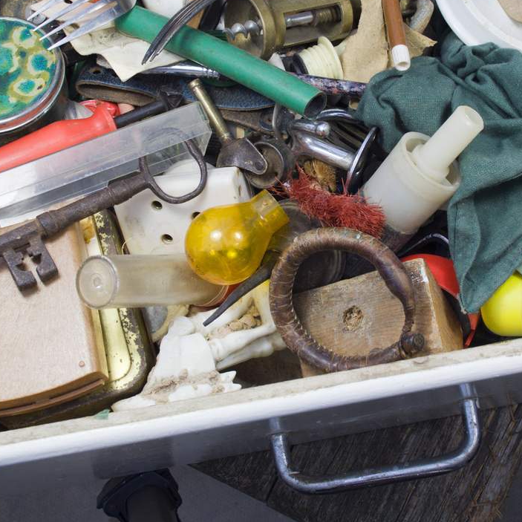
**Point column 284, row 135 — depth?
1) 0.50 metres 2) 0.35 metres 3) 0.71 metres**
1) 0.50 metres

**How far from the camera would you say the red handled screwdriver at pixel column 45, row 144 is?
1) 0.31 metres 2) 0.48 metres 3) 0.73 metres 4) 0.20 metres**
2) 0.48 metres

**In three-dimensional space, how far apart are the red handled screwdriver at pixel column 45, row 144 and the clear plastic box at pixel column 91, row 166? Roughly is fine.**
0.03 metres

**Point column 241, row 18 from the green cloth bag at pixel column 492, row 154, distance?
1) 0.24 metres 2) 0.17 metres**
2) 0.17 metres

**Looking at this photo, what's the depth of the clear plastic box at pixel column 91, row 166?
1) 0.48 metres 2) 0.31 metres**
1) 0.48 metres

